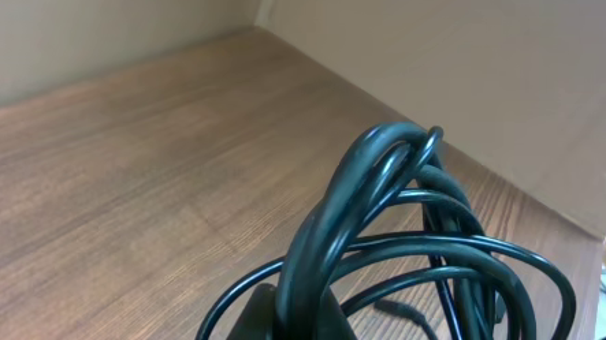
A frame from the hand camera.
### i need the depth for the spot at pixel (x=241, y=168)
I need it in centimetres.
It's 63.8 cm away.

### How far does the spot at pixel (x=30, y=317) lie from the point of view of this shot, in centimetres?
About 41.3 cm from the camera.

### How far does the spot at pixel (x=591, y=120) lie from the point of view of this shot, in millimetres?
Close to 695 mm.

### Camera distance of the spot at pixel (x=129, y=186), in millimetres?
The spot at pixel (x=129, y=186) sits about 555 mm away.

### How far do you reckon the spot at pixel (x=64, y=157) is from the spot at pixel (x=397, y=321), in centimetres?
approx 45.9 cm

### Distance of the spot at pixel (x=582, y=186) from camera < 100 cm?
Yes

